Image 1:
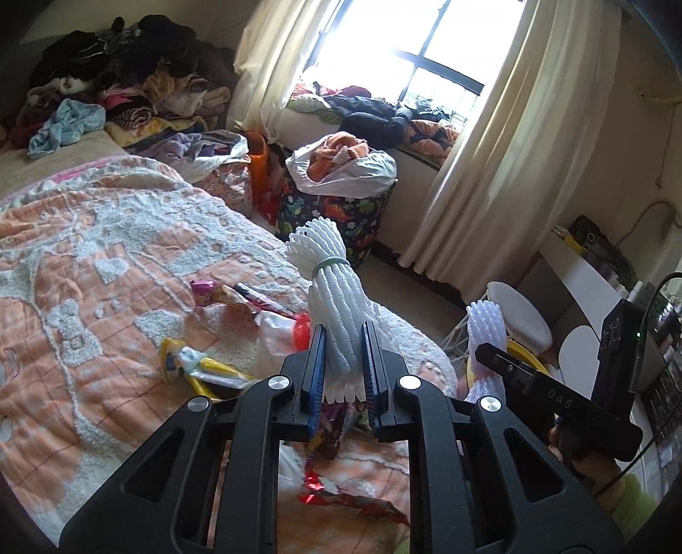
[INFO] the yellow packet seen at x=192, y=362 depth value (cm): 18.1
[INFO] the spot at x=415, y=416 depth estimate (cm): 6.7
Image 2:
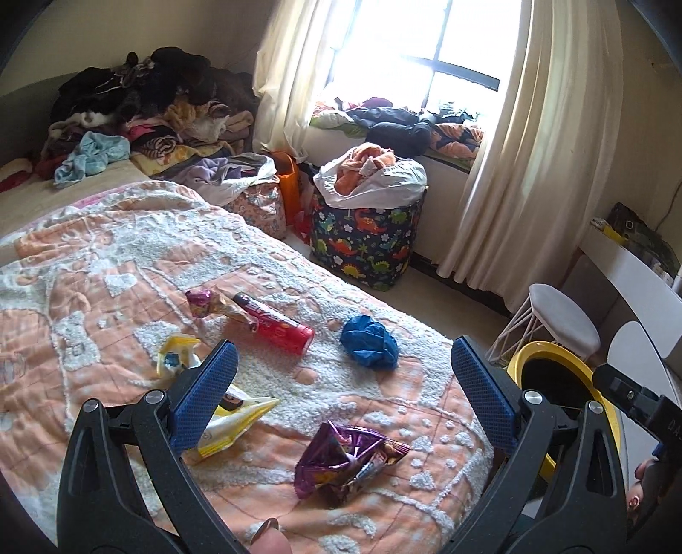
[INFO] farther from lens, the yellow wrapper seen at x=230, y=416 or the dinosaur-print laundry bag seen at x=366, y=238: dinosaur-print laundry bag
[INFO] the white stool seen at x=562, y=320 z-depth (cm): 56.8
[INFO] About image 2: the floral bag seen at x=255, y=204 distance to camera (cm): 118.3
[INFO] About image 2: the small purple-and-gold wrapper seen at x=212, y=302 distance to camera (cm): 23.1
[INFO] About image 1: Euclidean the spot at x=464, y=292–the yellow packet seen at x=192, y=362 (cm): 142.4
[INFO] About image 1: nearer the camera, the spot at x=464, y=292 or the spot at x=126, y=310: spot at x=126, y=310
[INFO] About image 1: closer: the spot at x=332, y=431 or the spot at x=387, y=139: spot at x=332, y=431
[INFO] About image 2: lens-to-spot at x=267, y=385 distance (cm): 21.1
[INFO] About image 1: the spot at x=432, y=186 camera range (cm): 118.3
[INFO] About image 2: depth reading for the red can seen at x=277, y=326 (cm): 24.2
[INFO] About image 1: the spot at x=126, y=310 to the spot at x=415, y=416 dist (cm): 28.4
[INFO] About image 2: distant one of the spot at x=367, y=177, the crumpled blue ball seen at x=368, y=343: spot at x=367, y=177
